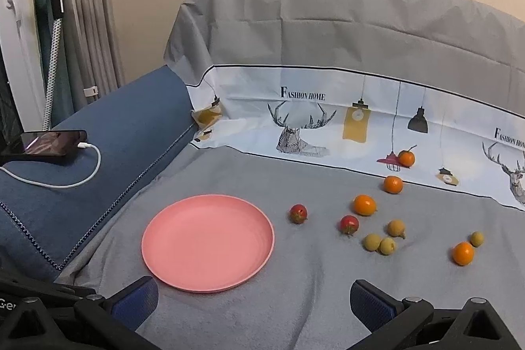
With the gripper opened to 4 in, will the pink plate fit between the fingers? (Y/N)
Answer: N
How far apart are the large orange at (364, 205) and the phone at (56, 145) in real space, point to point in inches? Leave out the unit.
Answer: 20.4
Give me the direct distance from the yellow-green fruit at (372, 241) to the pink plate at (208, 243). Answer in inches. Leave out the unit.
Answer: 10.0
